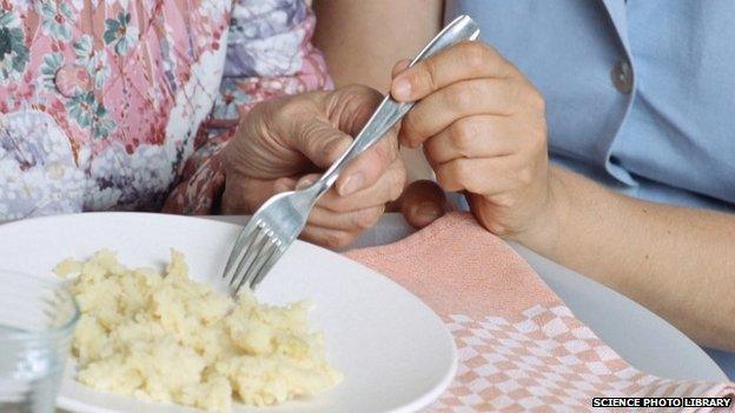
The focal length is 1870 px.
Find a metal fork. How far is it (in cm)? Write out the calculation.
Location: (300, 201)
Opposite edges: (227, 281), (470, 18)
Size in pixels = √((470 - 227)² + (281 - 18)²) = 358 px
Actual size ≈ 18.0 cm
Depth = focal length × actual size / size in pixels = 1870 × 18.0 / 358 = 94.0 cm
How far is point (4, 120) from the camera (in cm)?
109.5
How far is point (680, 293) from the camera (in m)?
1.09
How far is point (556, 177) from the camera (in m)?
1.09
